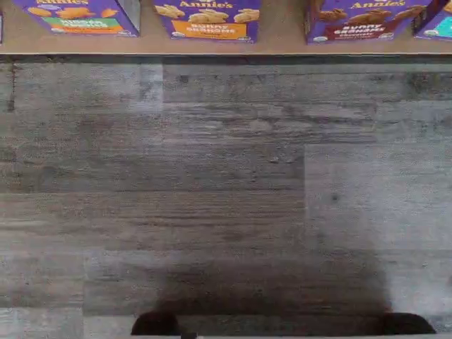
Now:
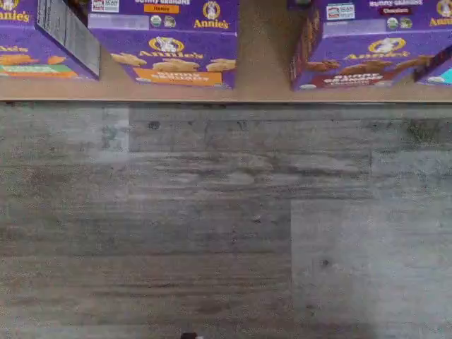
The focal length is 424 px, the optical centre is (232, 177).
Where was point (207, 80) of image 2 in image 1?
[234, 32]
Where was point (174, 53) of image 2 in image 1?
[208, 3]
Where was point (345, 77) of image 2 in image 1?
[352, 28]
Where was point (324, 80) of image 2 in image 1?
[334, 32]
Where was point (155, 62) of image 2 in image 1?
[191, 13]
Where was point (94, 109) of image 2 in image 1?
[133, 65]
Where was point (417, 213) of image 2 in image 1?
[416, 155]
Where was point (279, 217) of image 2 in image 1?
[294, 159]
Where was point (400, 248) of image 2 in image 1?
[400, 185]
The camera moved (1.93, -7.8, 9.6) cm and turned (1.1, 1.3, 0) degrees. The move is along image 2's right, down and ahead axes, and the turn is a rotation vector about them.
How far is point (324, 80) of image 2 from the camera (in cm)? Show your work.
Same point in image 1: (334, 32)
Lens distortion: small
Corrected for the turn = (334, 32) rotated by (-1.1, -1.3, 0) degrees = (323, 42)
Disparity in y = 42 - 80 = -38 px
Pixels from centre = 42 - 177 = -135 px
Depth = (focal length * move down - pixels from centre * move ahead) / disparity = (424 * (-7.8) - (-135) * 9.6) / (-38) = (-3307.2 - (-1296)) / (-38) = -2011.2 / (-38) = 52.9 cm
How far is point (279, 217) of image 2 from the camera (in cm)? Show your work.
Same point in image 1: (294, 159)
Lens distortion: small
Corrected for the turn = (294, 159) rotated by (-1.1, -1.3, 0) degrees = (284, 167)
Disparity in y = 167 - 217 = -50 px
Pixels from centre = 167 - 177 = -10 px
Depth = (focal length * move down - pixels from centre * move ahead) / disparity = (424 * (-7.8) - (-10) * 9.6) / (-50) = (-3307.2 - (-96)) / (-50) = -3211.2 / (-50) = 64.2 cm
